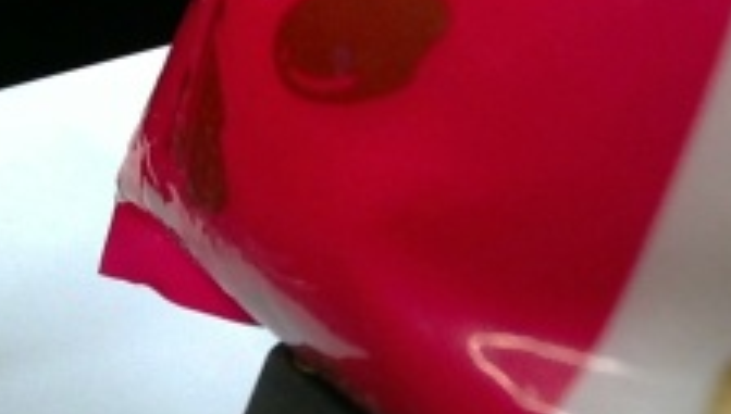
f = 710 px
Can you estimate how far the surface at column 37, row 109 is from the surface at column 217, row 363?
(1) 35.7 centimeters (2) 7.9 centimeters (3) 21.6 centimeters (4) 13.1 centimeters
(3)
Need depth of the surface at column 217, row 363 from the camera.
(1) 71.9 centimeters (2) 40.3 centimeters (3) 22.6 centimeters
(3)
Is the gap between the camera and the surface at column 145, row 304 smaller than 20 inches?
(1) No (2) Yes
(2)
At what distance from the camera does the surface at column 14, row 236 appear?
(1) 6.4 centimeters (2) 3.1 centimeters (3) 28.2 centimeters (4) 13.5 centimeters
(3)
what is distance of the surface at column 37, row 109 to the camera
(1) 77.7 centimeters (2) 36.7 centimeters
(2)
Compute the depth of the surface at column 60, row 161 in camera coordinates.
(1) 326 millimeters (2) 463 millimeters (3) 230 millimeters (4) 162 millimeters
(1)
